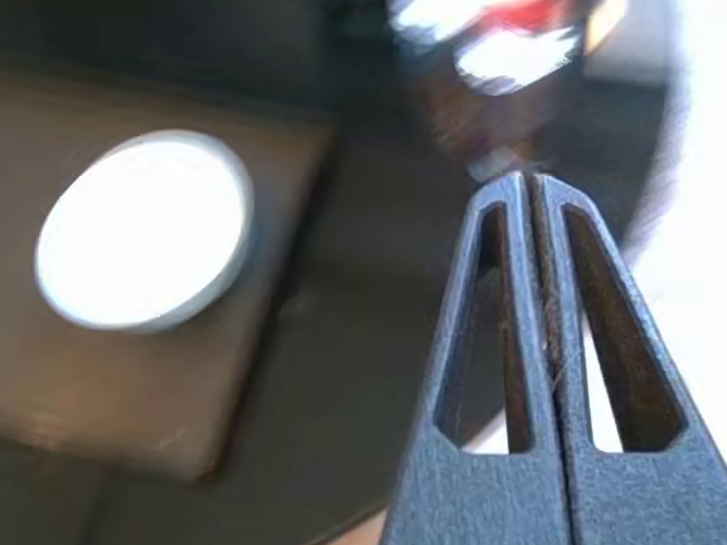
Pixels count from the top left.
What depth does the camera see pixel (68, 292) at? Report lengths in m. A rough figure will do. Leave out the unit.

0.55

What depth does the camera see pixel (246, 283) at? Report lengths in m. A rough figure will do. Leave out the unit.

0.56

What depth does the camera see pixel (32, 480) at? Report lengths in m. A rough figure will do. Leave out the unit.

0.53

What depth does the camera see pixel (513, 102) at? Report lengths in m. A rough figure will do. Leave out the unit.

0.59

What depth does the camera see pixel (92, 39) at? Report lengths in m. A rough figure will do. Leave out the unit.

0.69

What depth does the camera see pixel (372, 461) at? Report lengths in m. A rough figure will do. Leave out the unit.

0.50

